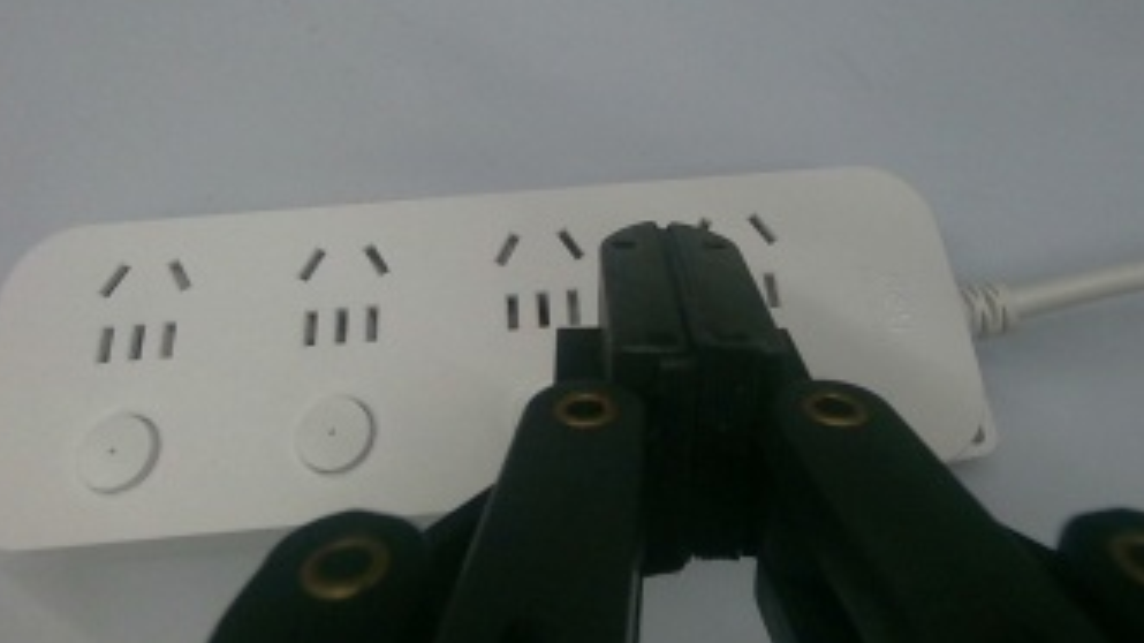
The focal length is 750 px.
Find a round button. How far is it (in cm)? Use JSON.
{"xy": [119, 447], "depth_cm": 14.4}
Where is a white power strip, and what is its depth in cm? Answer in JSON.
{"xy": [260, 368], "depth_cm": 15.2}
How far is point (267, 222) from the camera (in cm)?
16.5
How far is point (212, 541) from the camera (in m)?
0.144
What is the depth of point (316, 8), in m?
0.228
